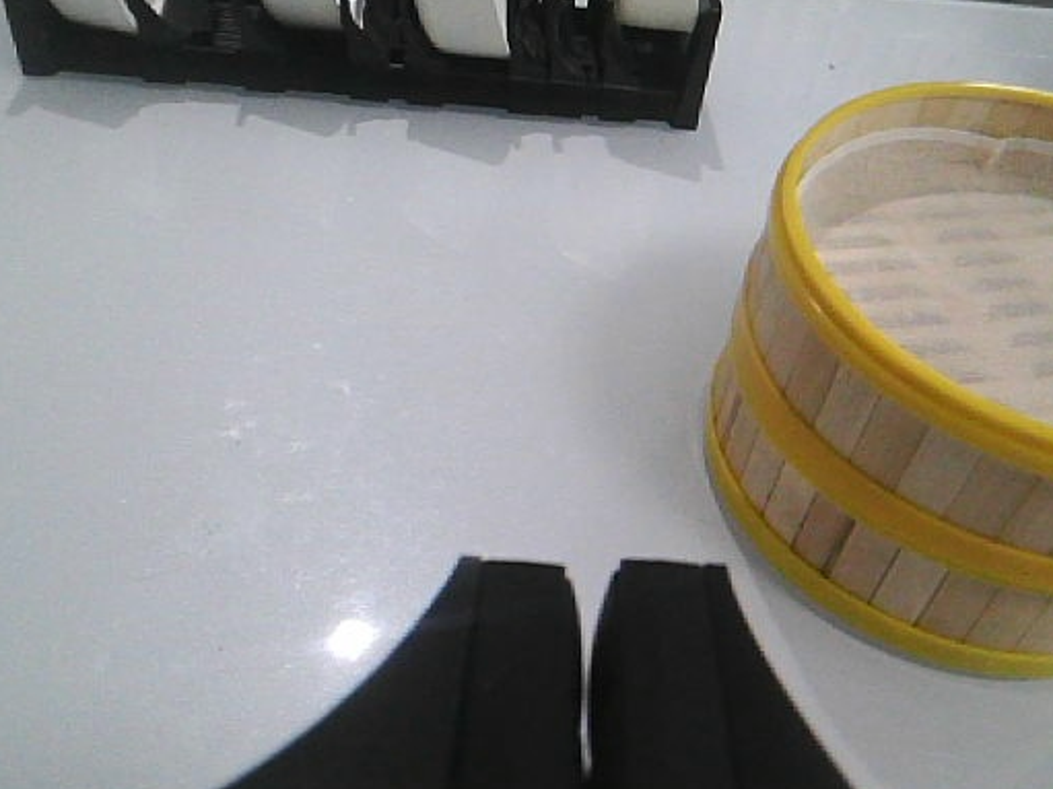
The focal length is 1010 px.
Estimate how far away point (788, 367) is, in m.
0.37
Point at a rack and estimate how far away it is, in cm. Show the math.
Pixel: (575, 62)
Edge pixels: (15, 44), (714, 44)
Apparent size = 714 − 15 = 699 px
Physical size ≈ 40.4 cm
Distance = focal length × physical size ÷ apparent size = 1010 × 40.4 ÷ 699 = 58.4 cm
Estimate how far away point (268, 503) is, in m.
0.40
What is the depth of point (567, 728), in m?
0.09
